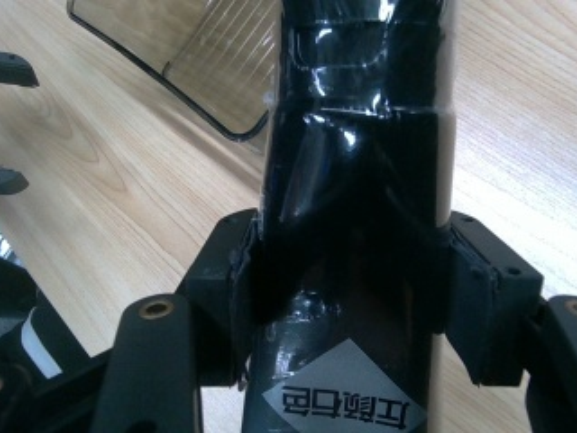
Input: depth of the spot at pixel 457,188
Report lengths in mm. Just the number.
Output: 195
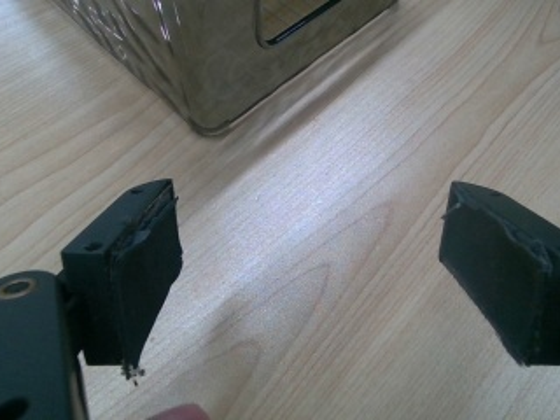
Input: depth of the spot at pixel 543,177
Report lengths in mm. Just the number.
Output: 168
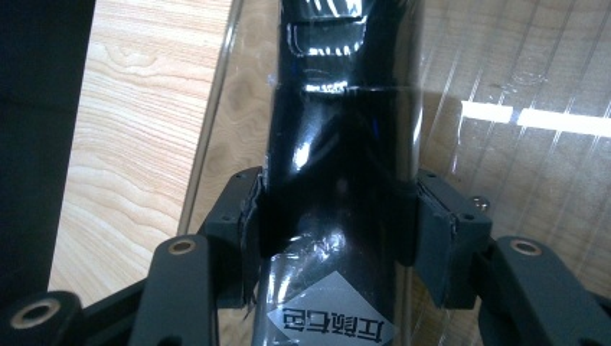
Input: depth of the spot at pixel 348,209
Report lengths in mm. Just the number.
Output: 77
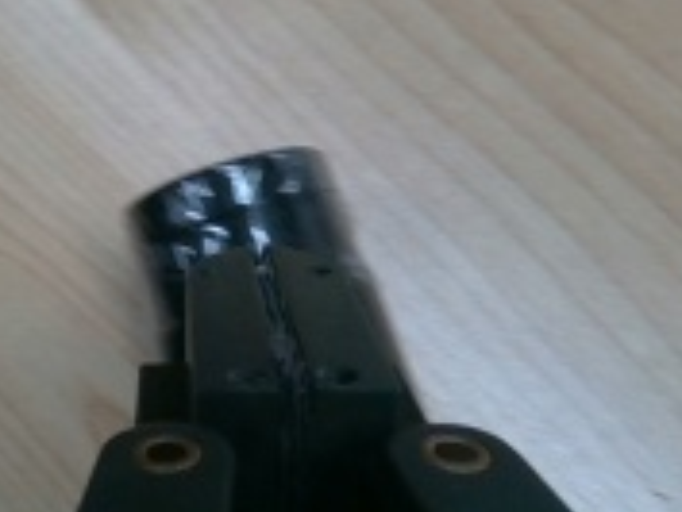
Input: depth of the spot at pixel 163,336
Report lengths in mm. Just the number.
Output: 160
